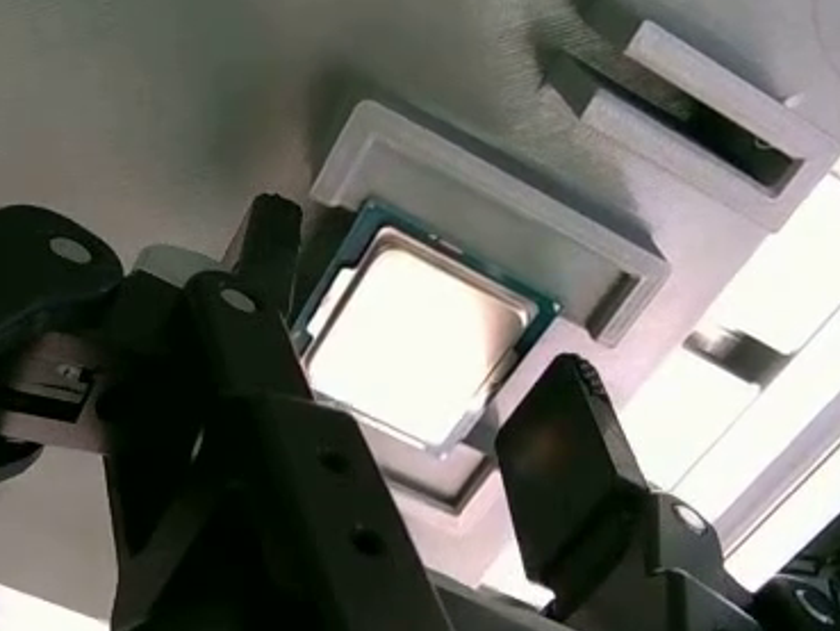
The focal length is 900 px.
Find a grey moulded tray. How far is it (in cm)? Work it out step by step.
Pixel: (604, 274)
Edges: (335, 140), (651, 297)
Apparent size = sqrt((651 - 335)^2 + (297 - 140)^2) = 353 px
Physical size: about 5.7 cm
Distance = focal length * physical size / apparent size = 900 * 5.7 / 353 = 14.5 cm
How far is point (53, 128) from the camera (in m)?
0.15
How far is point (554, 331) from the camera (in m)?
0.16
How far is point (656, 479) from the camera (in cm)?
19.1
